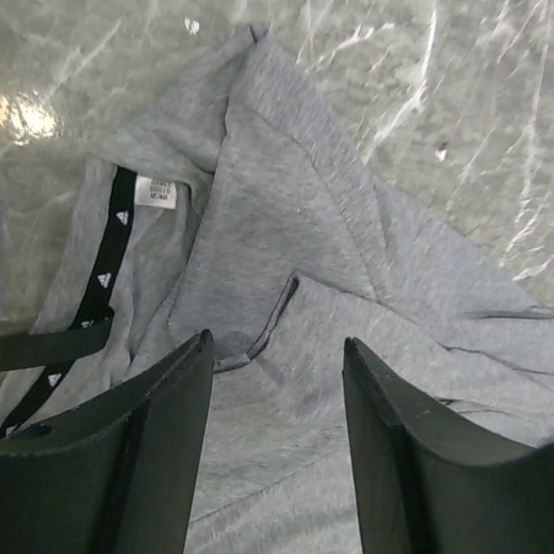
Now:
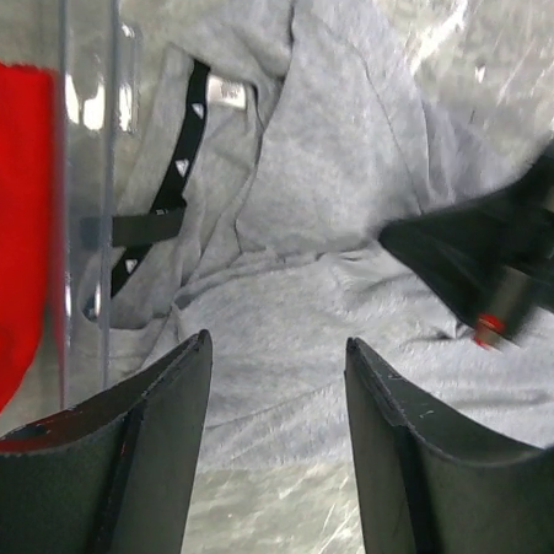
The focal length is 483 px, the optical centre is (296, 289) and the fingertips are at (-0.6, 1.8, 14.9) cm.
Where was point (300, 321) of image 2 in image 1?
[242, 422]
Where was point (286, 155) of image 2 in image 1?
[220, 252]
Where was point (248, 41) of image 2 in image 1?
[175, 143]
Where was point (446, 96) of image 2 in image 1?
[405, 180]
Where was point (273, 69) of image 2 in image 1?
[205, 166]
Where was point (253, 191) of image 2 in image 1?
[184, 290]
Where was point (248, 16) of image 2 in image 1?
[176, 114]
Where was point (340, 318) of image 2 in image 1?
[284, 419]
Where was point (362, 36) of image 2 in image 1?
[303, 125]
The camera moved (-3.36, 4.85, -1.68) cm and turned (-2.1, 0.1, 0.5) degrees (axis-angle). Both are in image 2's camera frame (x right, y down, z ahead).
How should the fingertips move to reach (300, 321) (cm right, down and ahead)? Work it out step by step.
In image 1: (242, 422)
Lens distortion: small
Without the rotation = (242, 422) rotated by (2.1, -0.1, -0.5) degrees = (243, 404)
Parallax in y = 404 - 321 = 83 px
Pixels from centre = 404 - 289 = 115 px
Depth = (focal length × move down - pixels from centre × move ahead) / parallax = (483 × 4.85 - 115 × (-1.68)) / 83 = (2342.55 - (-193.2)) / 83 = 2535.75 / 83 = 30.6 cm
Right of the camera = (x - centre x) × depth / focal length = (300 - 296) × 30.6 / 483 = 0.3 cm
Down from the camera = (y - centre y) × depth / focal length = (321 - 289) × 30.6 / 483 = 2.0 cm
From the fingertips = (right, down, depth) - fingertips = (0.3, 2.0, 30.6) - (-0.6, 1.8, 14.9) = (0.9, 0.2, 15.7) cm
Would the fingertips close on that exact spot? no
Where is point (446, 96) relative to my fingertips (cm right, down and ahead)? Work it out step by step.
In image 1: (405, 180)
Lens distortion: small
Without the rotation = (405, 180) rotated by (2.1, -0.1, -0.5) degrees = (404, 160)
Parallax in y = 160 - 96 = 64 px
Pixels from centre = 160 - 289 = -129 px
Depth = (focal length × move down - pixels from centre × move ahead) / parallax = (483 × 4.85 - (-129) × (-1.68)) / 64 = (2342.55 - 216.72) / 64 = 2125.83 / 64 = 33.2 cm
Right of the camera ≈ 10.4 cm
Down from the camera ≈ -13.4 cm
From the fingertips = (right, down, depth) - fingertips = (10.4, -13.4, 33.2) - (-0.6, 1.8, 14.9) = (11.0, -15.2, 18.3) cm
Would the fingertips close on that exact spot? no
